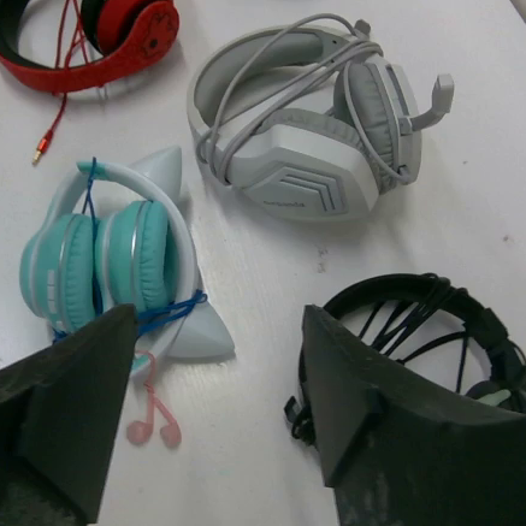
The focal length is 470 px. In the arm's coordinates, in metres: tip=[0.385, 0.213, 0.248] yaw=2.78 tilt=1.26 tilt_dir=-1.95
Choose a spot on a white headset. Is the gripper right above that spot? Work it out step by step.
White headset: at (309, 126)
Where the gripper would land: (215, 392)
Error right in the picture ≈ 0.065 m
Error up in the picture ≈ 0.174 m
Picture right, in the arm's axes = (cos(yaw), sin(yaw)) = (cos(2.78), sin(2.78)) = (-0.935, 0.354)
Picture up, in the arm's axes = (-sin(yaw), cos(yaw)) = (-0.354, -0.935)
Move = error right * picture right + error up * picture up = 0.065 * (-0.935, 0.354) + 0.174 * (-0.354, -0.935) = (-0.122, -0.140) m
New position = tip + move = (0.385, 0.213) + (-0.122, -0.140) = (0.263, 0.073) m
Length of the move = sqrt((-0.122)^2 + (-0.140)^2) = 0.186 m
Lined up (within 0.02 m)? 0.186 >= 0.02, so no
